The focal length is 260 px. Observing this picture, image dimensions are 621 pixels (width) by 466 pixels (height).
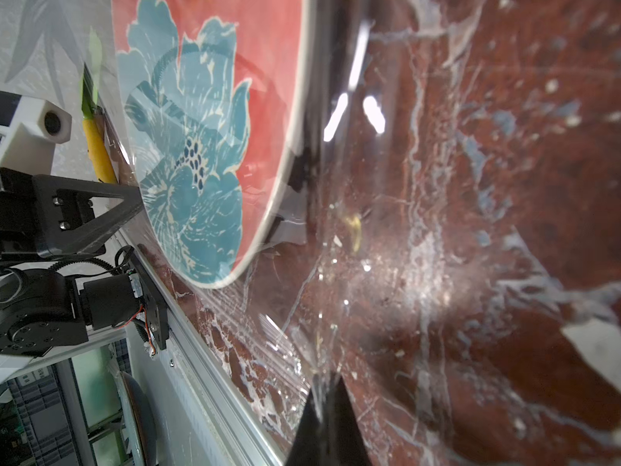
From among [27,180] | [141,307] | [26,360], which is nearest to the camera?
[27,180]

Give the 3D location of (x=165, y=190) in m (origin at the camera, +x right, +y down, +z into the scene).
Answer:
(-0.095, -0.026, 0.179)

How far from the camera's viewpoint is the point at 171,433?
1.445 feet

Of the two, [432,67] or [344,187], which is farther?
[344,187]

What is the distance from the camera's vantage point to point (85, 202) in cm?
27.1

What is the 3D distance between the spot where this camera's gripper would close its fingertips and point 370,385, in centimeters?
2.2

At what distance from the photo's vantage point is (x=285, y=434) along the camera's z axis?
0.536ft

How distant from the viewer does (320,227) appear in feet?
0.373

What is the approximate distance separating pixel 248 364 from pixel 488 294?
0.548 feet

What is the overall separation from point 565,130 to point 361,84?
2.29 inches

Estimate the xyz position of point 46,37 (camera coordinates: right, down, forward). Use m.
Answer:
(-0.462, -0.322, 0.491)

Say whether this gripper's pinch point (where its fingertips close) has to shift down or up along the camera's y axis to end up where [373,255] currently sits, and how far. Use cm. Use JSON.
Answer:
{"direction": "up", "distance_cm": 4.3}

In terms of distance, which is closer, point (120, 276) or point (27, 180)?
point (27, 180)

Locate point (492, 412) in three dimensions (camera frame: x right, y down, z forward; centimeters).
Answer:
(5.2, 4.8, 7.1)

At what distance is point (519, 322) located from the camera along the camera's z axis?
6.4cm

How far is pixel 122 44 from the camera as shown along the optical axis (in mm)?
179

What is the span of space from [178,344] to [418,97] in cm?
35.2

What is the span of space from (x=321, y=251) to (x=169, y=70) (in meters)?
0.135

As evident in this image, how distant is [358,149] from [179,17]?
0.128 m

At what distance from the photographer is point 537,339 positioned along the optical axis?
62mm

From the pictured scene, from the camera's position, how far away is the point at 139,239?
15.70 inches

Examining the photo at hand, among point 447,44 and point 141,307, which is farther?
point 141,307

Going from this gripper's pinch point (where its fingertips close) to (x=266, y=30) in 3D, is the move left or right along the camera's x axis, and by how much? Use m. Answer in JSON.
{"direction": "left", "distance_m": 0.022}

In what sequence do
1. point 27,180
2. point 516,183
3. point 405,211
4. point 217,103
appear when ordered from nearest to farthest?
point 516,183 → point 405,211 → point 217,103 → point 27,180

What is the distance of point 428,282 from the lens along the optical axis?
0.081 metres

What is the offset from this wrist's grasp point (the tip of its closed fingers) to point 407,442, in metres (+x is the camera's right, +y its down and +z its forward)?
(0.030, 0.022, 0.000)

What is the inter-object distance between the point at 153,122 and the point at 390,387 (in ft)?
0.646
